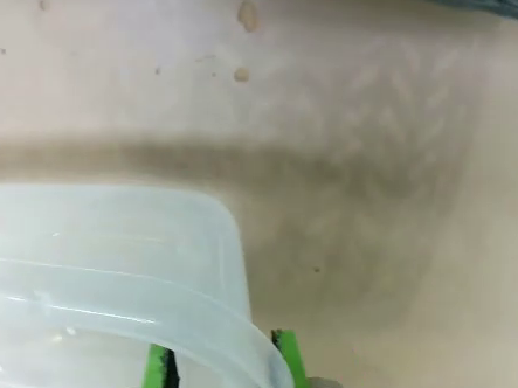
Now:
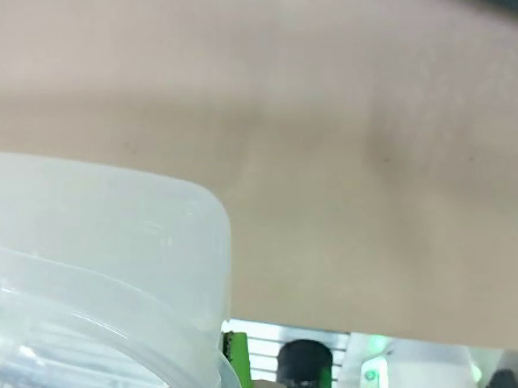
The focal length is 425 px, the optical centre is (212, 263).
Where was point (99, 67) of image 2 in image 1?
out of view
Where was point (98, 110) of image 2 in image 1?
out of view
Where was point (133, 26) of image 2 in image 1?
out of view
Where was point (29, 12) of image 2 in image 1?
out of view
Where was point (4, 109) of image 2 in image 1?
out of view
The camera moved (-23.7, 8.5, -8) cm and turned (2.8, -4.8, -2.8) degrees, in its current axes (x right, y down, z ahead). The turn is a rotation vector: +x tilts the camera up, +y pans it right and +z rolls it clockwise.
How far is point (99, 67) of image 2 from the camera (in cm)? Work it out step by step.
Match in image 1: out of view, so can't triangulate
Depth by eye ≈ 29.7 cm
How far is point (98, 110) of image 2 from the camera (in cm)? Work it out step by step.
Match in image 1: out of view, so can't triangulate
Depth by eye ≈ 31.5 cm
